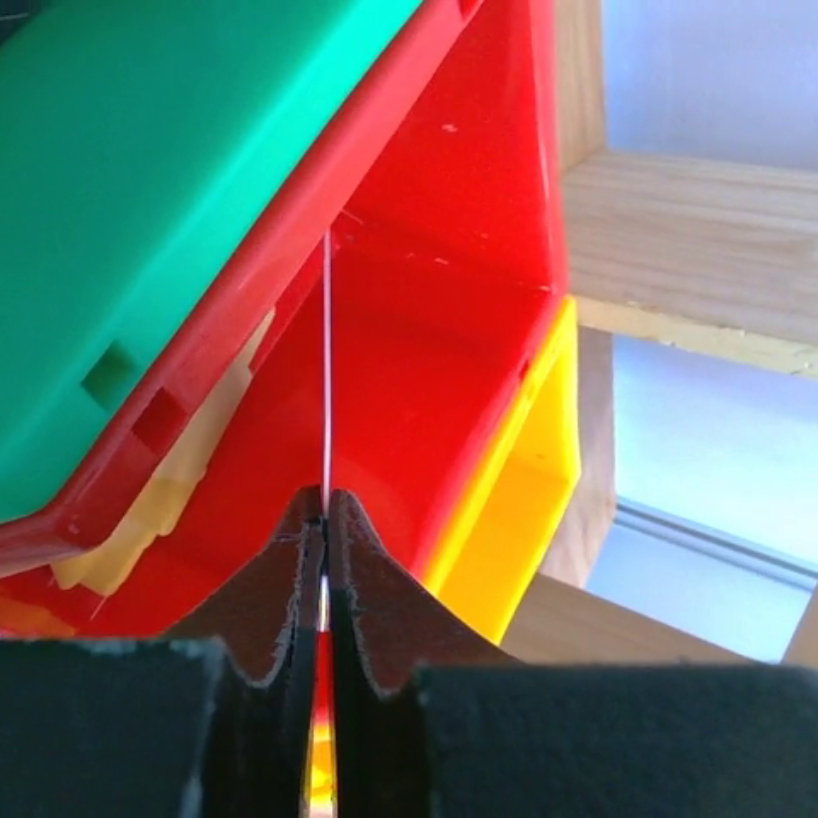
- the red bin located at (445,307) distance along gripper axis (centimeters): 8.4
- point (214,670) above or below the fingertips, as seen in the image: below
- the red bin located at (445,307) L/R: right
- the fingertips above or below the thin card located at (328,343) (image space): below
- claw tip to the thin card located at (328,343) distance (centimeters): 8.3
